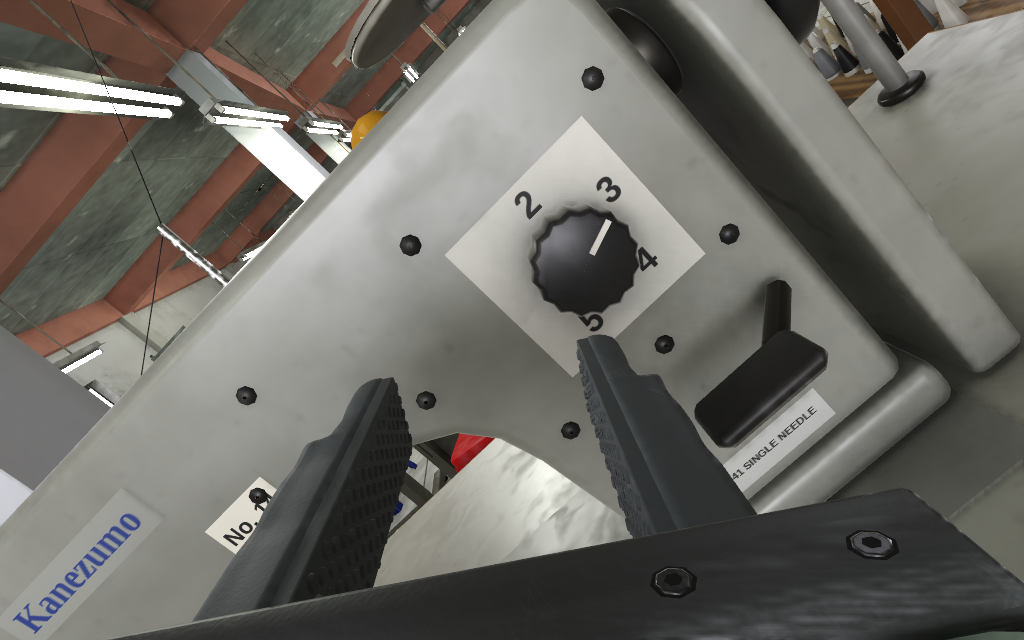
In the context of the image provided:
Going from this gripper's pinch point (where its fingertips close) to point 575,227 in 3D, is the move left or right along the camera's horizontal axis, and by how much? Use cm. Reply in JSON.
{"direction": "right", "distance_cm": 2.7}

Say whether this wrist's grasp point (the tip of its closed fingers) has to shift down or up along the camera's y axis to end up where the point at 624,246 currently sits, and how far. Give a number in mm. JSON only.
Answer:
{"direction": "up", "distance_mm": 47}

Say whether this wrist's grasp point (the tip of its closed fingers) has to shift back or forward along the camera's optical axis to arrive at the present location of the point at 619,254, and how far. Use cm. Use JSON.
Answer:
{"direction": "forward", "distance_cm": 2.1}

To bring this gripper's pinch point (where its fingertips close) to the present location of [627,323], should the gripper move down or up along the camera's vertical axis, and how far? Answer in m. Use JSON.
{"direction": "up", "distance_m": 0.021}

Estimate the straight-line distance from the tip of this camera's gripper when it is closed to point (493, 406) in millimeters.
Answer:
56

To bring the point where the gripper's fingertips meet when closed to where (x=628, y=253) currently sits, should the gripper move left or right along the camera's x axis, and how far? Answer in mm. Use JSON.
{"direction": "right", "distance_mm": 45}

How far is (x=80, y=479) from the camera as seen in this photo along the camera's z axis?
0.24 metres

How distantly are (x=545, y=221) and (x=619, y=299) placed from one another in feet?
0.12

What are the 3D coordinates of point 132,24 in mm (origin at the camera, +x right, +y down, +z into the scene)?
(-2048, -1595, 3313)

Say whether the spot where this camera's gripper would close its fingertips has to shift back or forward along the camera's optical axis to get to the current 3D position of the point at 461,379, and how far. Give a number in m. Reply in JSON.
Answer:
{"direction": "forward", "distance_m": 0.051}

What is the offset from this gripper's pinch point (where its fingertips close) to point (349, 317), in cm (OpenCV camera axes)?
(-5.4, -2.3, 4.1)

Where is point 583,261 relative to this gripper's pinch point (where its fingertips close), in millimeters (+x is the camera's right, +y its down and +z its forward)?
(30, -42, 21)

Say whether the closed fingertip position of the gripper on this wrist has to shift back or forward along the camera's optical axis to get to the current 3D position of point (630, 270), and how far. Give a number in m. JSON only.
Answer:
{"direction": "forward", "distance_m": 0.023}

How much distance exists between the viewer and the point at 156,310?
877.0 cm

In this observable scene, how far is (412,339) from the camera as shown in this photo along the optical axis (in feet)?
0.75

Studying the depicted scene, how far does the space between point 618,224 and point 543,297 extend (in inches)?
1.37

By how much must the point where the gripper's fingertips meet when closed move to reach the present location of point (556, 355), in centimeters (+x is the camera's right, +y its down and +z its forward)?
(2.3, -0.9, 5.0)

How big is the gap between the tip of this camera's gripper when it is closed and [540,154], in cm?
8.7

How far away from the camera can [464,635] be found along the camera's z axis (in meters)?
0.06

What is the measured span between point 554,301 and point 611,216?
0.03 m
